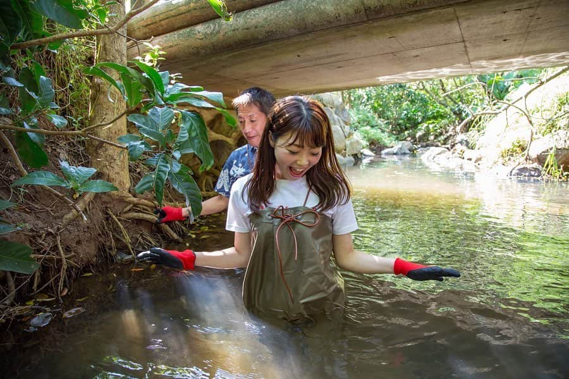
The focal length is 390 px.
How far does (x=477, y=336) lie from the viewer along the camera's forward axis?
2080mm

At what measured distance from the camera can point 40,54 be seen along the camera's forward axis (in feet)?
10.9

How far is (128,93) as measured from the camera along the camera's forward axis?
1.73 metres

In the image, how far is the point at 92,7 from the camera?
2074 mm

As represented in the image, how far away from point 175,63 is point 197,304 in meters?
2.32

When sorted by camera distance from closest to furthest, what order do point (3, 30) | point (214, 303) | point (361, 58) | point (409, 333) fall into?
point (3, 30) < point (409, 333) < point (214, 303) < point (361, 58)

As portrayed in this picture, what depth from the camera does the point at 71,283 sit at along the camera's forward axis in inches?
107

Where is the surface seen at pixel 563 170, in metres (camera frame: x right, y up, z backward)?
(5.69, 0.39, -8.05)

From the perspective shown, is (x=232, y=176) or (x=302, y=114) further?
(x=232, y=176)

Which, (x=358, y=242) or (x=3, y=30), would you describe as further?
(x=358, y=242)

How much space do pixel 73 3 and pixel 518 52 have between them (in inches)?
132

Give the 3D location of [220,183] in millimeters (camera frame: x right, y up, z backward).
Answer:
(-483, 43, -2973)

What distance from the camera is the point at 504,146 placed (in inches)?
381

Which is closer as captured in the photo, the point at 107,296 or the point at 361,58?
the point at 107,296

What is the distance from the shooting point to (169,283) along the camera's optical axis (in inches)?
113

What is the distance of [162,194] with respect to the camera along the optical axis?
1.72 m

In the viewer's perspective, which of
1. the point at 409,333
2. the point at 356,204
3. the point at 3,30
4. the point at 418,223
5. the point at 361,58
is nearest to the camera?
the point at 3,30

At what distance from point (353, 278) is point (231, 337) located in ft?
4.00

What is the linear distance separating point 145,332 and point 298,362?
2.86ft

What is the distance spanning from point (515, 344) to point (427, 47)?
7.31 ft

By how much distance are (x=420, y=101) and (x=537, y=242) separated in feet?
63.3

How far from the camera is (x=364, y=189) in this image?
23.9 ft

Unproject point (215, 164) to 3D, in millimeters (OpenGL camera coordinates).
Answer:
(-1137, 409, -6547)
